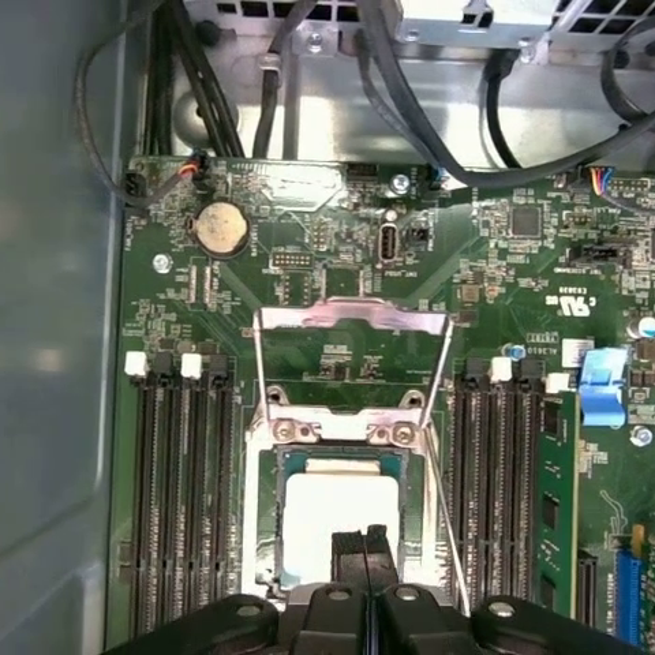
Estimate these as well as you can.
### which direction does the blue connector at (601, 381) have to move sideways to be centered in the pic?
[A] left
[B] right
[A] left

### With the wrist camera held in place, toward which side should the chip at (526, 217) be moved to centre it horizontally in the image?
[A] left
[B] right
[A] left

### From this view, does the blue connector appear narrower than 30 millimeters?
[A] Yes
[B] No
[A] Yes

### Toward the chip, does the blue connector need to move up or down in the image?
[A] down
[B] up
[B] up

